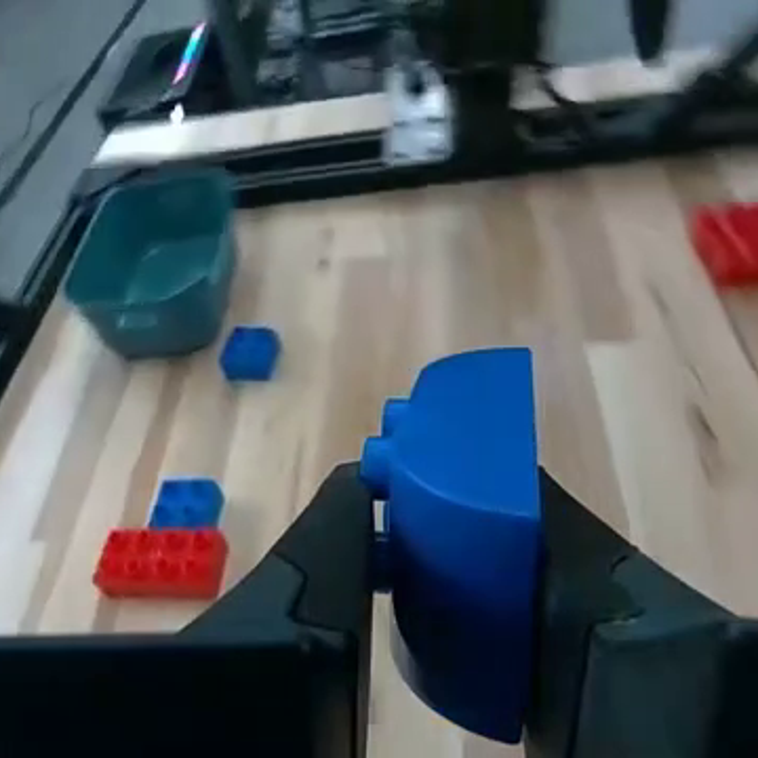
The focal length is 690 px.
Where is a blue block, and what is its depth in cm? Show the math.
Position in the image: (249, 354)
Edges: (222, 353), (276, 353)
Size in the image = 276 - 222 = 54 px
Actual size ≈ 3.6 cm
Depth = focal length * actual size / size in the image = 690 * 3.6 / 54 = 46.0 cm
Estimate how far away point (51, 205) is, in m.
2.386
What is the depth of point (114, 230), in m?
0.531
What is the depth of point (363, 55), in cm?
233.7
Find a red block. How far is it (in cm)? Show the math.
Position in the image: (161, 561)
Edges: (100, 561), (224, 564)
Size in the image = sqrt((224 - 100)^2 + (564 - 561)^2) = 124 px
Actual size ≈ 6.5 cm
Depth = focal length * actual size / size in the image = 690 * 6.5 / 124 = 36.2 cm
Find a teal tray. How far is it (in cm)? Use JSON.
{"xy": [156, 255], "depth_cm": 55.9}
